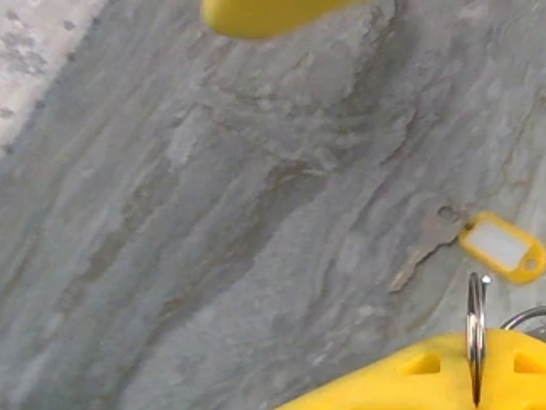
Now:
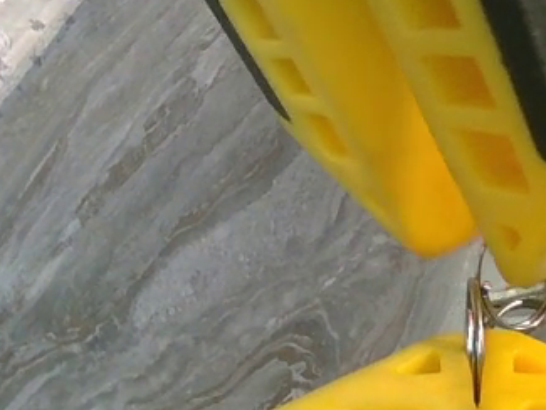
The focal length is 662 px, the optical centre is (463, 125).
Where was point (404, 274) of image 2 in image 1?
[392, 345]
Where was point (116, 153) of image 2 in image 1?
[95, 240]
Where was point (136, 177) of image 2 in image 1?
[117, 264]
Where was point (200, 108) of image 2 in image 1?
[177, 187]
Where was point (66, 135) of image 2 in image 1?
[43, 225]
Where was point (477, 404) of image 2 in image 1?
on the gripper
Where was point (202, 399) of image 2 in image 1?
out of view
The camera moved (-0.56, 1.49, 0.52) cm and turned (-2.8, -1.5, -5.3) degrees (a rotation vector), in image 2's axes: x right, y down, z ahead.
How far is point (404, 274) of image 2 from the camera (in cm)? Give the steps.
In image 1: (392, 345)
Lens distortion: small
Corrected for the turn = (392, 345) rotated by (2.8, 1.5, 5.3) degrees = (392, 303)
Parallax in y = 303 - 274 = 29 px
Pixels from centre = 303 - 125 = 178 px
Depth = (focal length · move down - pixels from centre · move ahead) / parallax = (662 · 1.49 - 178 · 0.52) / 29 = (986.38 - 92.56) / 29 = 893.82 / 29 = 30.8 cm
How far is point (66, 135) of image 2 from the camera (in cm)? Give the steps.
In image 1: (43, 225)
Lens distortion: too large to triangulate
Depth ≈ 50.1 cm
